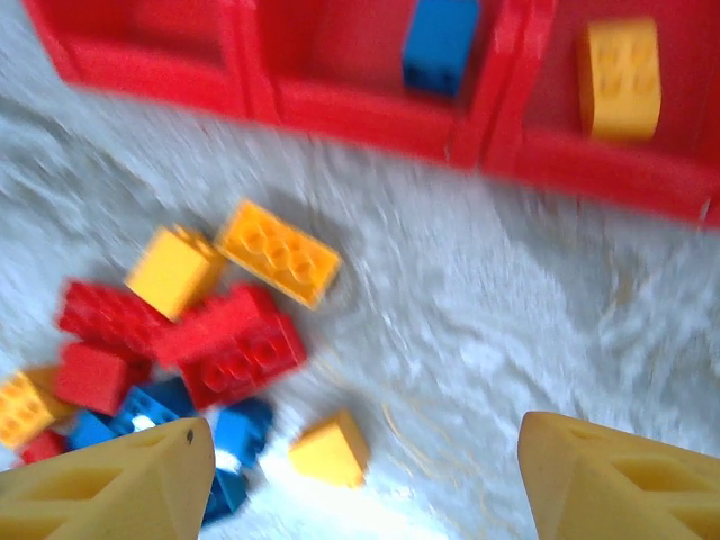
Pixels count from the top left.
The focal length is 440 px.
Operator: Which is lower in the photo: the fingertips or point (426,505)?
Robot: point (426,505)
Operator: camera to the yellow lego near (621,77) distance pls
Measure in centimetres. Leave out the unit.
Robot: 22.0
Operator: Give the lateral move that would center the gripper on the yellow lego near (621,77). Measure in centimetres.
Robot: right: 13.1
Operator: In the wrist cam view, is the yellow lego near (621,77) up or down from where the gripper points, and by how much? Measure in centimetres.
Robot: up: 6.7
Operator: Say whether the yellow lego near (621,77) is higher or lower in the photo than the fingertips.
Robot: higher
